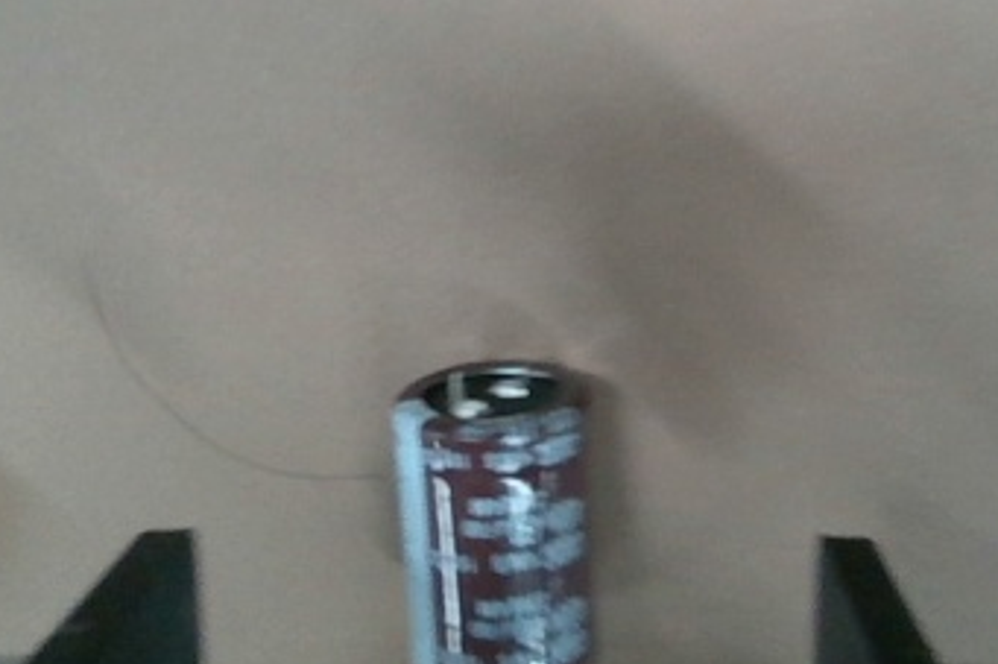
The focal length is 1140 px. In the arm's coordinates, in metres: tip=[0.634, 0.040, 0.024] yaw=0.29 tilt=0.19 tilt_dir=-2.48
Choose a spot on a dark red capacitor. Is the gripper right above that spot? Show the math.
Dark red capacitor: at (496, 574)
Going straight down, the gripper lands at: (513, 587)
Gap right in the picture ≈ -0.003 m
Gap up in the picture ≈ 0.002 m
Picture right, in the arm's axes = (cos(yaw), sin(yaw)) = (cos(0.29), sin(0.29)) = (0.958, 0.286)
Picture up, in the arm's axes = (-sin(yaw), cos(yaw)) = (-0.286, 0.958)
Move = gap right · picture right + gap up · picture up = -0.003 · (0.958, 0.286) + 0.002 · (-0.286, 0.958) = (-0.003, 0.001) m
Goal = tip + move = (0.634, 0.040) + (-0.003, 0.001) = (0.631, 0.041) m
Distance to move = √((-0.003)² + 0.001²) = 0.003 m
Lined up (within 0.02 m)? 0.003 < 0.02, so yes
